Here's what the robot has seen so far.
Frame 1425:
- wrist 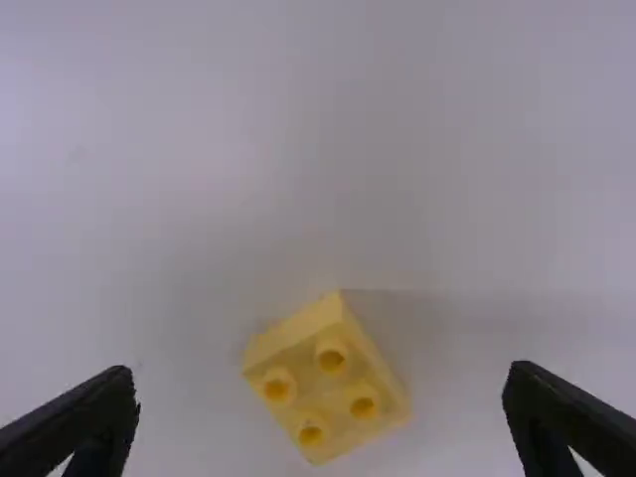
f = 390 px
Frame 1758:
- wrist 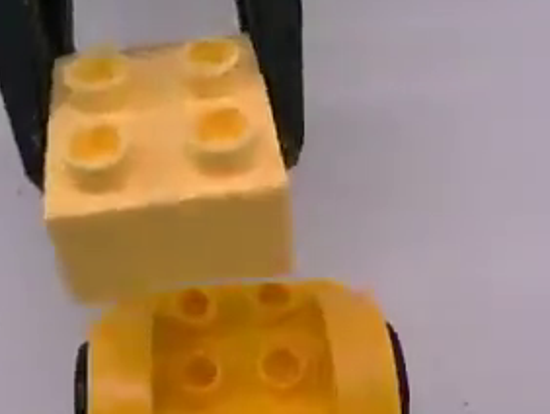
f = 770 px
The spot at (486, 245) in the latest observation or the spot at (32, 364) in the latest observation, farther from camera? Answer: the spot at (486, 245) in the latest observation
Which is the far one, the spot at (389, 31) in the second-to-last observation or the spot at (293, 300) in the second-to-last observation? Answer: the spot at (293, 300) in the second-to-last observation
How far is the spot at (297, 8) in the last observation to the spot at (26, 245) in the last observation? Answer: ~11.2 centimeters
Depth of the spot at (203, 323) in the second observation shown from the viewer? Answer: ~14.0 centimeters
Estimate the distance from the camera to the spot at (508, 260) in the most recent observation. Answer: ~19.6 centimeters
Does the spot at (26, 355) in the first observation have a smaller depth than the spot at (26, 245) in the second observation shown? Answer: yes
